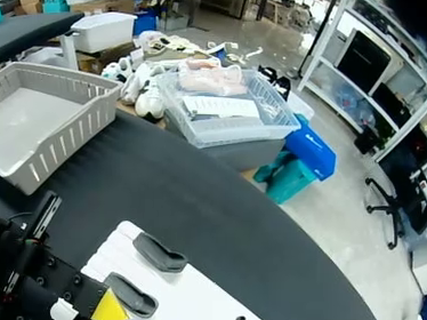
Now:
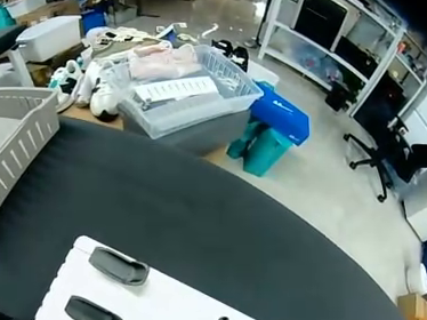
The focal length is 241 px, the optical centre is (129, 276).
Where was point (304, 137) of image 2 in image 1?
[328, 174]
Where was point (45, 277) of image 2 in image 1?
[84, 251]
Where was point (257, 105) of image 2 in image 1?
[291, 136]
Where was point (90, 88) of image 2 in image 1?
[138, 88]
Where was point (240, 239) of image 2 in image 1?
[263, 252]
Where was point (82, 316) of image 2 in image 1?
[119, 292]
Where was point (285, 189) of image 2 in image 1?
[303, 220]
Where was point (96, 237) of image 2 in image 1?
[139, 224]
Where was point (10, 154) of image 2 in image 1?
[69, 132]
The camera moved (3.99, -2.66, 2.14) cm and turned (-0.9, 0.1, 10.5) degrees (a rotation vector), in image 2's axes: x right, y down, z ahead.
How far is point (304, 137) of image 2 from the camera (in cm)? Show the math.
Match in image 1: (328, 174)
Lens distortion: too large to triangulate
Depth ≈ 76.1 cm
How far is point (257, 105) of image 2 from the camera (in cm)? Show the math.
Match in image 1: (291, 136)
Lens distortion: too large to triangulate
Depth ≈ 77.0 cm
